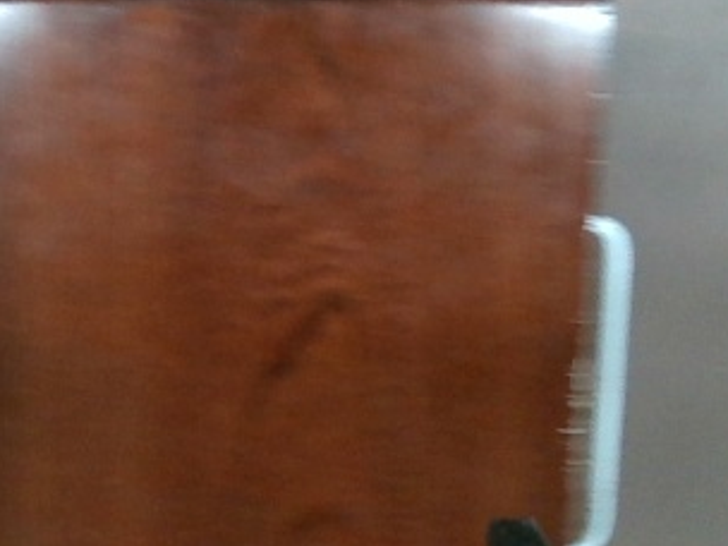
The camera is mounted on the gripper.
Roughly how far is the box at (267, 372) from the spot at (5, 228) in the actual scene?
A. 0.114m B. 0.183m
A

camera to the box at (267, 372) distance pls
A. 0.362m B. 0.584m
A

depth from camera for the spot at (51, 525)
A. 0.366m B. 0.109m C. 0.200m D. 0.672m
A

